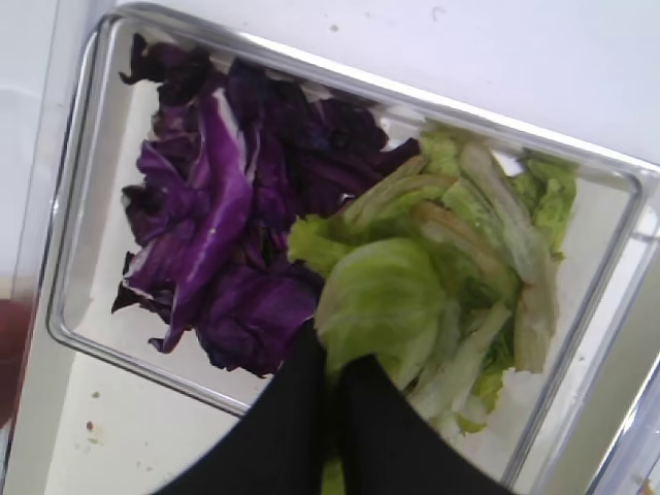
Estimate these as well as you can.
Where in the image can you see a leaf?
<376, 299>
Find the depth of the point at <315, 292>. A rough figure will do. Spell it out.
Two hundred six millimetres
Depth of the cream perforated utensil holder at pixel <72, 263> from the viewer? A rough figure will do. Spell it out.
Not visible
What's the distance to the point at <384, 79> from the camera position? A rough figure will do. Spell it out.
Two hundred thirteen millimetres
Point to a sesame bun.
No sesame bun in view
